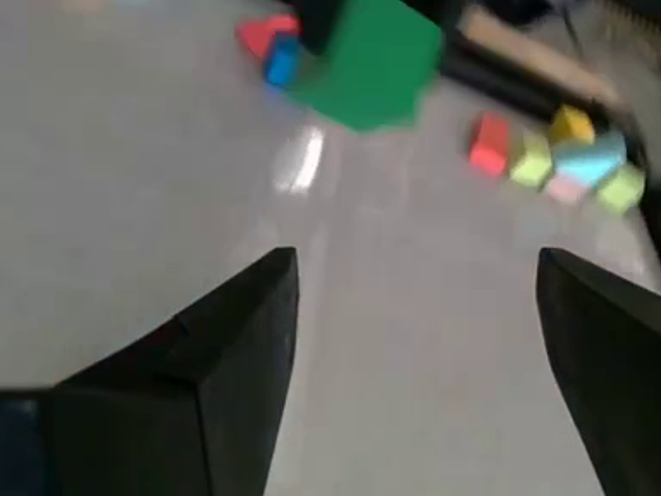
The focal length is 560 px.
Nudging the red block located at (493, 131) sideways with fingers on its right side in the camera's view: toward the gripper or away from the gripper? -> toward the gripper
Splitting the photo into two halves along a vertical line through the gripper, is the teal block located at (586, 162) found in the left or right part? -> right
